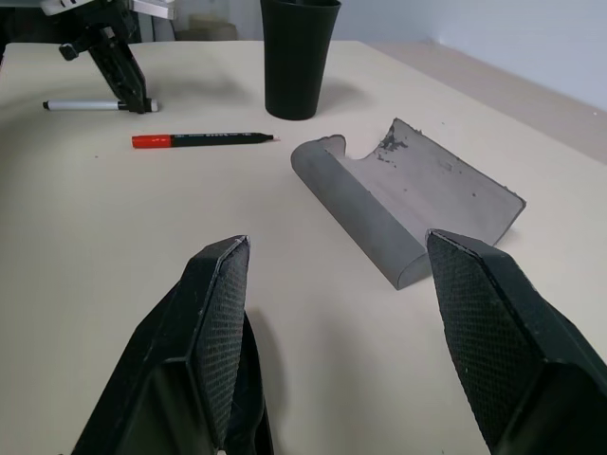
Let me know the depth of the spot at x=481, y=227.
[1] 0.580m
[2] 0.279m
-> [2] 0.279m
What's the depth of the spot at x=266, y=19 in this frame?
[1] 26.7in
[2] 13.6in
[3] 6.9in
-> [2] 13.6in
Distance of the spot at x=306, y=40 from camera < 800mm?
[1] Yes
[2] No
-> [1] Yes
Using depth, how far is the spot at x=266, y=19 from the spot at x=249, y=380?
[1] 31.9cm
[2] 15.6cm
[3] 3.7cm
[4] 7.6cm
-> [1] 31.9cm
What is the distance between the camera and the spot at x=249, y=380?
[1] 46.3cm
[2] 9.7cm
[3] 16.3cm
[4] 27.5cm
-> [3] 16.3cm
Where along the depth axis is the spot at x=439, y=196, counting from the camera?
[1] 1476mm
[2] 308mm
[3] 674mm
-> [2] 308mm
